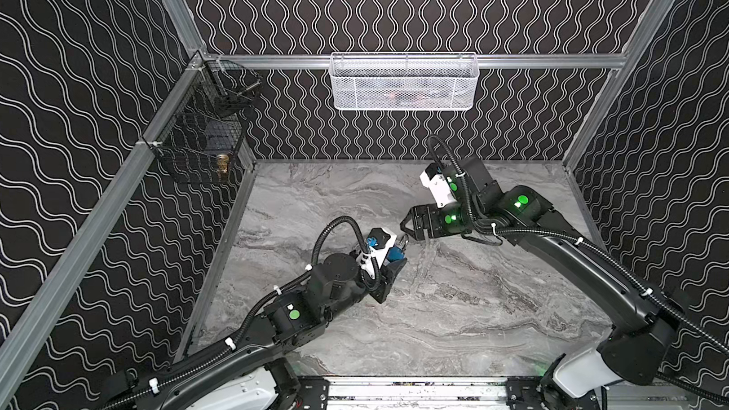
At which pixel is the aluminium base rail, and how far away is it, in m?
(349, 399), 0.767 m
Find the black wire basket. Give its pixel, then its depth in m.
(196, 141), 0.942 m
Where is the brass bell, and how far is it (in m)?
(222, 159), 0.821 m
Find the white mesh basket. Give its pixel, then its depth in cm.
(452, 88), 88.3 cm
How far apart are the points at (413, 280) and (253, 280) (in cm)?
44.8
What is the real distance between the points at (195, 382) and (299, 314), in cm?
15.5
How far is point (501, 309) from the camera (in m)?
0.888
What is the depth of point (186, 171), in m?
0.893
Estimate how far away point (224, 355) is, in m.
0.465
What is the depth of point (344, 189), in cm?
115.2
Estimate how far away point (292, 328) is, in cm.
51.6
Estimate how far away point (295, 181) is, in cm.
116.6
